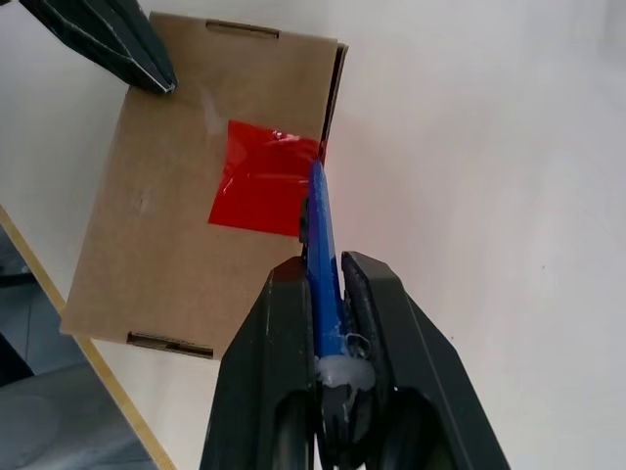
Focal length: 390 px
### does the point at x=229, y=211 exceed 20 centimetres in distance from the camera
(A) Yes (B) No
(B)

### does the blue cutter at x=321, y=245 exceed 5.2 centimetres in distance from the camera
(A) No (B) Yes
(B)

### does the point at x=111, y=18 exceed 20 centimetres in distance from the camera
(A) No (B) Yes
(A)

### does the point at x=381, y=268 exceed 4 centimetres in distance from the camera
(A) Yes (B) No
(A)

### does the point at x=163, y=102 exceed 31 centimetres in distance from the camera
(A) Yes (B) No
(B)

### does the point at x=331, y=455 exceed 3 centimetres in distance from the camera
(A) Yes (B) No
(A)

